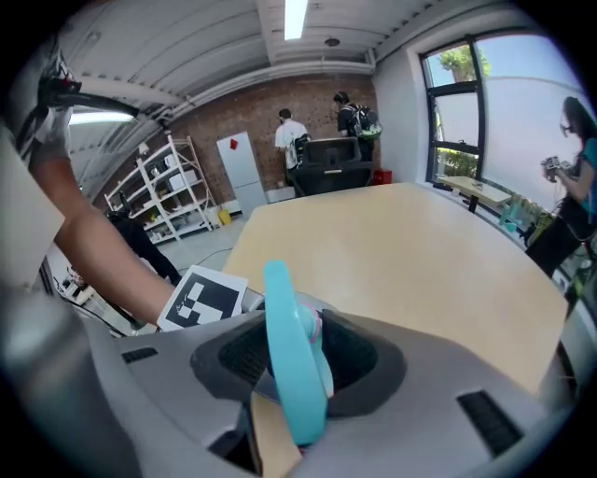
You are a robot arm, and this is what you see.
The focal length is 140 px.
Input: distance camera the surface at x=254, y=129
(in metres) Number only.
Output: 2.191
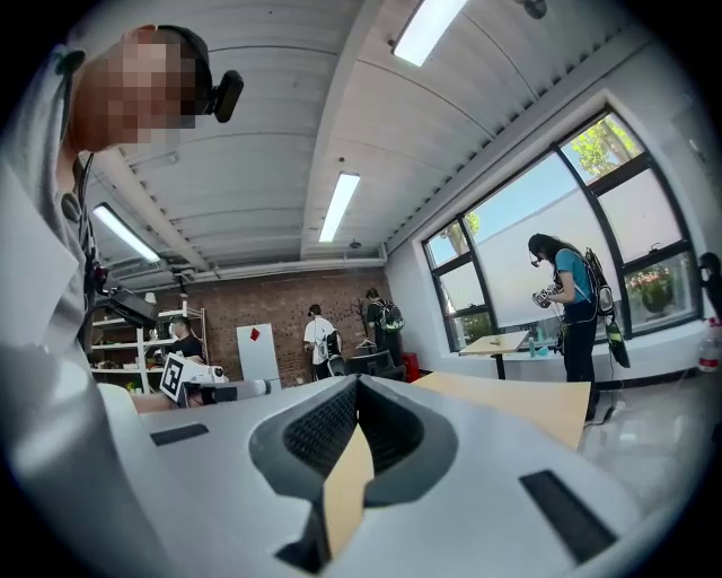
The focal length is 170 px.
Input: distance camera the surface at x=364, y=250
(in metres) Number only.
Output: 3.821
